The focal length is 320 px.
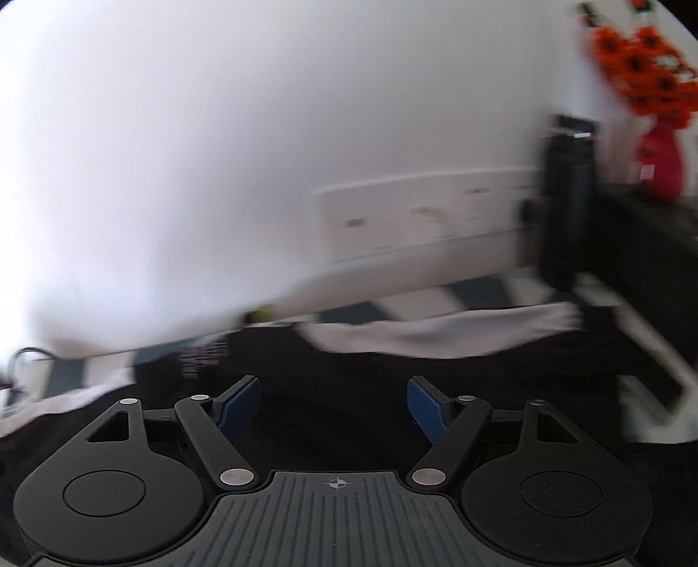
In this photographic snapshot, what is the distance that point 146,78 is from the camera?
212 mm

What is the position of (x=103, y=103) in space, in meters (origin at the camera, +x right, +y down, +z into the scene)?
(-0.221, -0.195, 0.211)

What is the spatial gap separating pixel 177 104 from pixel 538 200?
1.385ft

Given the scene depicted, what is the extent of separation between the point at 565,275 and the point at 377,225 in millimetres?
257

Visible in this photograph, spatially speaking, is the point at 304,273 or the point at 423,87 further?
the point at 304,273

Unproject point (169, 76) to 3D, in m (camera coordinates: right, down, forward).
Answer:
(-0.149, -0.210, 0.216)

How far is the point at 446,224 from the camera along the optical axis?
1.148 feet

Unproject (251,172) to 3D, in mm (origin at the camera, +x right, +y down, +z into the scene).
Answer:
(-76, -126, 285)

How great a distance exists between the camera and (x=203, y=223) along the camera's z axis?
11.86 inches

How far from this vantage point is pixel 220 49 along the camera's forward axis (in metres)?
0.21

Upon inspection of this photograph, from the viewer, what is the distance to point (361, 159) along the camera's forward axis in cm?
29.7

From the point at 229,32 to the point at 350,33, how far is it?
0.362 ft

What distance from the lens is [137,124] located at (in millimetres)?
232

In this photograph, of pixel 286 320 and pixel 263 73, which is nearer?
pixel 263 73

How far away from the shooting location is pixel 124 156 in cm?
24.5

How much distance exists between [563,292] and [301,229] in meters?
0.34

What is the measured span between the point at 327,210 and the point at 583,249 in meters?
0.33

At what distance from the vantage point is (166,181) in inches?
10.63

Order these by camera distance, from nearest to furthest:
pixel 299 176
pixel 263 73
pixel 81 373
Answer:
1. pixel 263 73
2. pixel 299 176
3. pixel 81 373

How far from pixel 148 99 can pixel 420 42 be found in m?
0.27

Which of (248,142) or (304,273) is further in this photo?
(304,273)

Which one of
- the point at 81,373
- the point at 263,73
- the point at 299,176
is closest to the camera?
the point at 263,73

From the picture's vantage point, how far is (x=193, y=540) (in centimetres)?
3.9
